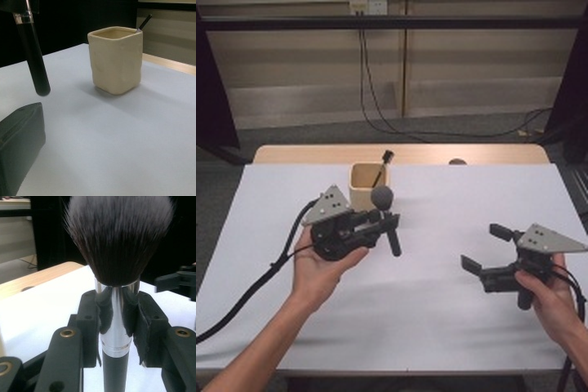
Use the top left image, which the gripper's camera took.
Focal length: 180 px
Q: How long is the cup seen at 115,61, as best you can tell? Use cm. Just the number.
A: 13.9
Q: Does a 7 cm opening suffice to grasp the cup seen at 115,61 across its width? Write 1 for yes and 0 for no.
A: 0
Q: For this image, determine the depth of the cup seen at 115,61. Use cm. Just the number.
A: 29.7
